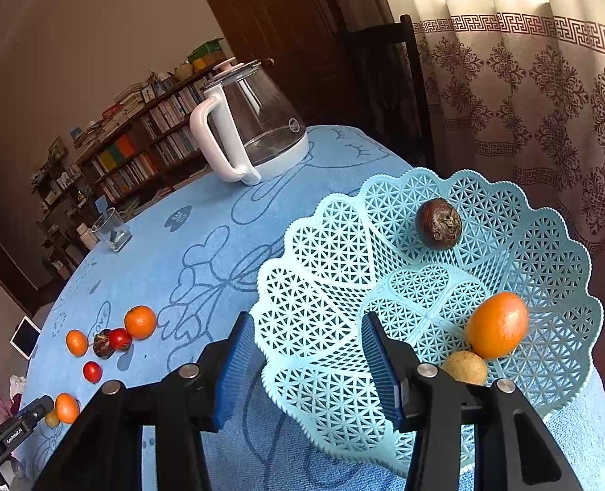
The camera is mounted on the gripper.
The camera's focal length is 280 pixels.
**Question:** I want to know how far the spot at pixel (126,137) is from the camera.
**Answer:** Its depth is about 1771 mm.

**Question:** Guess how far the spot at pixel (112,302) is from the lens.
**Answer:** 346 mm from the camera.

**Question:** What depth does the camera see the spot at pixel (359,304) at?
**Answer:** The depth is 200 mm.

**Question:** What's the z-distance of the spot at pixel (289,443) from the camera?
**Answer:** Close to 140 mm.

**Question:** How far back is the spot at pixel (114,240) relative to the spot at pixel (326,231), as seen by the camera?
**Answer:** Just about 269 mm.

